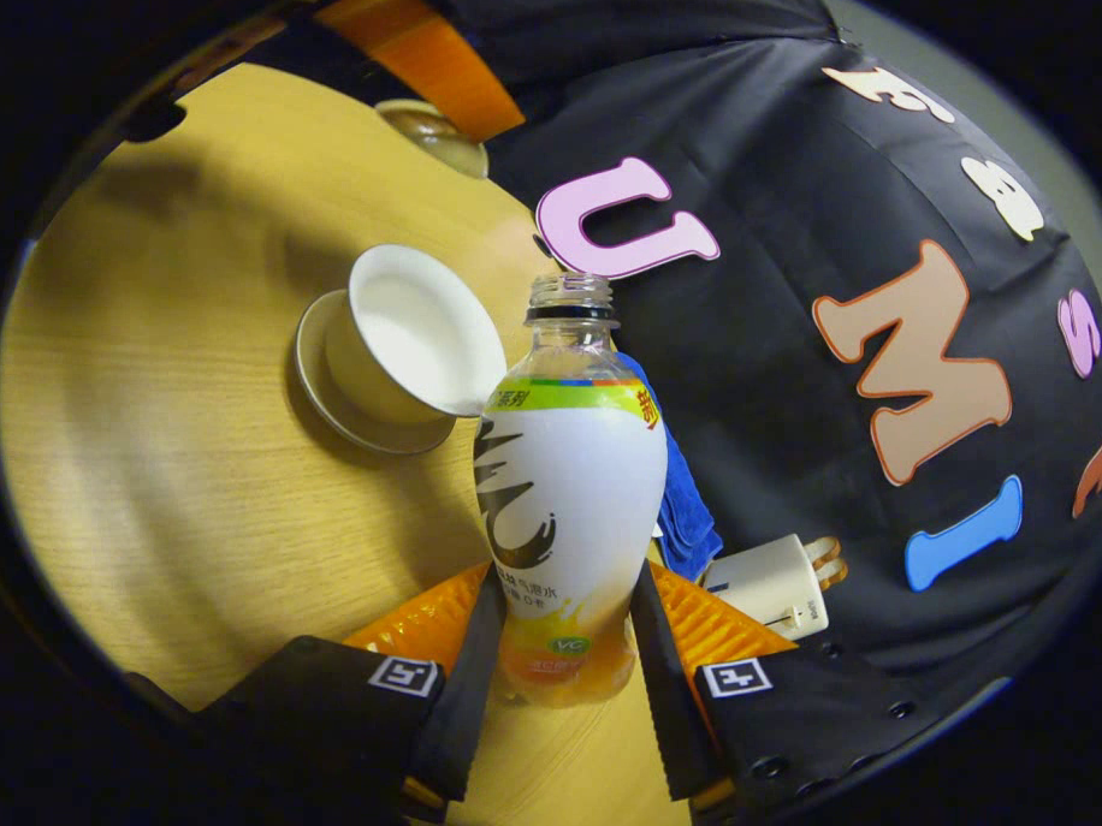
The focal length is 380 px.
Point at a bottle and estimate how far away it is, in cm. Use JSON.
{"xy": [569, 451], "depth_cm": 9.6}
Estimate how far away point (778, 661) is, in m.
0.062
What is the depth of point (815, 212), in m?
0.522
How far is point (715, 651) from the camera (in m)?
0.079
